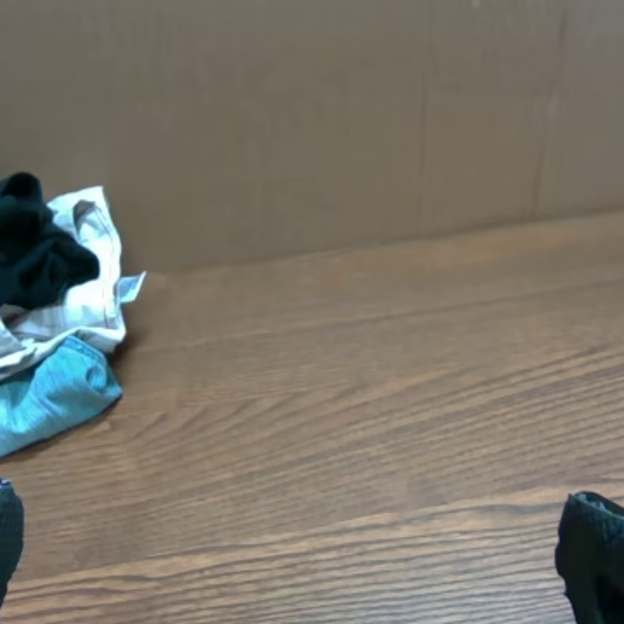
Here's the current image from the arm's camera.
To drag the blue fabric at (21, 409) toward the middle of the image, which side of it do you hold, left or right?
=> right
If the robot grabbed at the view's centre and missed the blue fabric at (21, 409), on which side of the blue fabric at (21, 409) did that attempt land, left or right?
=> right
